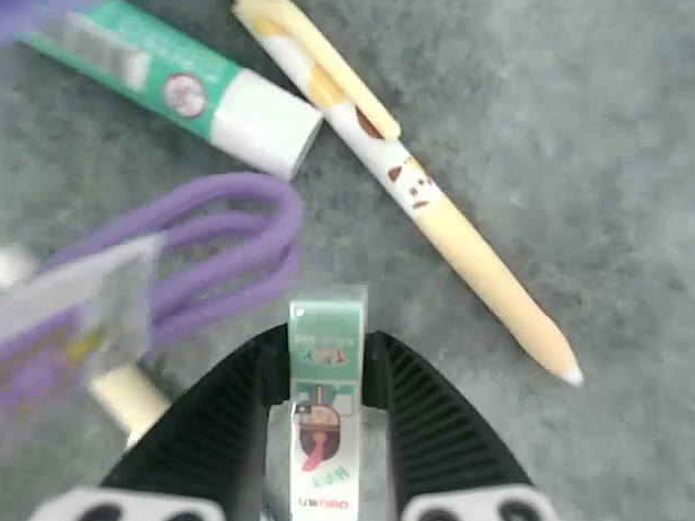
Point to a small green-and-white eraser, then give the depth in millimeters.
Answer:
(325, 418), 125 millimeters

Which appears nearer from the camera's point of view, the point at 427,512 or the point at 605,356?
the point at 427,512

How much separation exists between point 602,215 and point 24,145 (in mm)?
159

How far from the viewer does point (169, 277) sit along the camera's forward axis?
14.5cm

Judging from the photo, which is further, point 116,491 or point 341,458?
point 341,458

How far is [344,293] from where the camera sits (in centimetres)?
12.8

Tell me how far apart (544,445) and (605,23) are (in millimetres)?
121

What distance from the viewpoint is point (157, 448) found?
0.278 ft

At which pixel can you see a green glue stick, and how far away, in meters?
(163, 78), 0.115 meters

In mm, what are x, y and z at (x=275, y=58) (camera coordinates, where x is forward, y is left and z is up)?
(128, 18, 51)

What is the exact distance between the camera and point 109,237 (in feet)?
0.46

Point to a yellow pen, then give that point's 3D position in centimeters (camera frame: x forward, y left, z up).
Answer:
(439,218), at (13.1, -2.4, 1.1)

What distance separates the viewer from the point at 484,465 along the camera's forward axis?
0.09m

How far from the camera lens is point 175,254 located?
5.67 inches

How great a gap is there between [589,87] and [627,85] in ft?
0.03

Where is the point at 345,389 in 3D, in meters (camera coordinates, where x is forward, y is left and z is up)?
(0.123, 0.001, -0.032)

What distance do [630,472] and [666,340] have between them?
0.145 ft

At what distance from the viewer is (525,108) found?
132 mm

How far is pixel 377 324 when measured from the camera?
0.15 m

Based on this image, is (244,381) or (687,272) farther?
(687,272)
